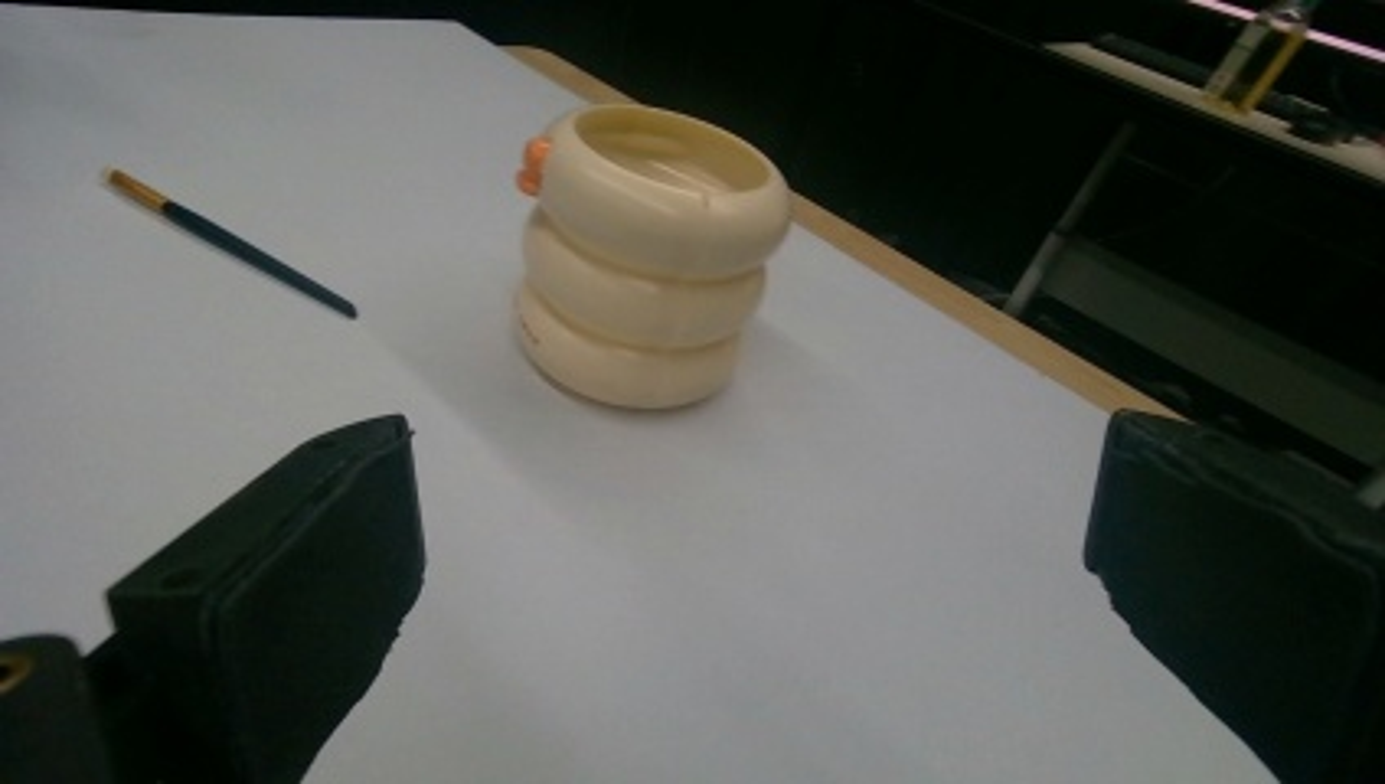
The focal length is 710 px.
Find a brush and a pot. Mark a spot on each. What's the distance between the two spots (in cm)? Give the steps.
Brush: at (230, 243), depth: about 31.0 cm
Pot: at (651, 256), depth: about 25.1 cm
Difference across the image: about 18.9 cm
Depth difference = 31.0 - 25.1 = 5.9 cm
Total distance = sqrt(difference across the image^2 + depth difference^2) = sqrt(18.9^2 + 5.9^2) = 19.8 cm
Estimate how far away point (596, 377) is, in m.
0.283
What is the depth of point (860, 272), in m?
0.469
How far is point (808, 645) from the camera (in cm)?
23.6
